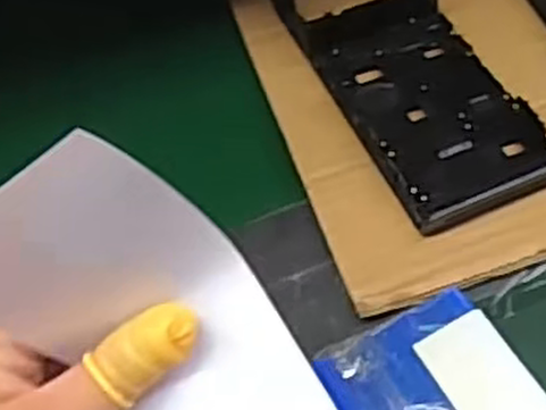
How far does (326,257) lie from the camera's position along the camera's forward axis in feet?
1.231

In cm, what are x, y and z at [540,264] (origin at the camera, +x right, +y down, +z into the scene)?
(11.1, 2.5, 34.9)

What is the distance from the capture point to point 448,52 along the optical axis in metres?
0.433

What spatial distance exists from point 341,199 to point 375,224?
22mm

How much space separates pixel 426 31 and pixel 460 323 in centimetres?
17.6

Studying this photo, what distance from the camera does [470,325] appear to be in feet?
1.096

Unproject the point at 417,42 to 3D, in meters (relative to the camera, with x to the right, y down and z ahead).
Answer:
(0.075, -0.085, 0.441)

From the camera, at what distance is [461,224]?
36.1 cm

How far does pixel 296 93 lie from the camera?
43.9 centimetres

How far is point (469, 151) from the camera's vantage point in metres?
0.383

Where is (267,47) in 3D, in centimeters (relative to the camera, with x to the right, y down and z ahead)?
(-0.3, -8.6, 47.3)

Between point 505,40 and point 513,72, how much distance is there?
0.084 ft

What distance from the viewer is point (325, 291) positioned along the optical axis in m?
0.367

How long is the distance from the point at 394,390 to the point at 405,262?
5.6 cm

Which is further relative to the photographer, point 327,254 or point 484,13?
point 484,13

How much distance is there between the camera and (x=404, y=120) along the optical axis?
0.403 metres

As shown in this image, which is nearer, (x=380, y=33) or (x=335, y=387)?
(x=335, y=387)

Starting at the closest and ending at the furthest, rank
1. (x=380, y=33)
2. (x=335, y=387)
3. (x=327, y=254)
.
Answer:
(x=335, y=387), (x=327, y=254), (x=380, y=33)

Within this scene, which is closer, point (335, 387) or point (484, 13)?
point (335, 387)

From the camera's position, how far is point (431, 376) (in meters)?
0.323

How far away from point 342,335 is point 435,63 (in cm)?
15.5

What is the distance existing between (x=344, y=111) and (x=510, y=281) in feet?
0.401

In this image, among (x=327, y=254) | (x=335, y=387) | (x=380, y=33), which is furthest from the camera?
(x=380, y=33)
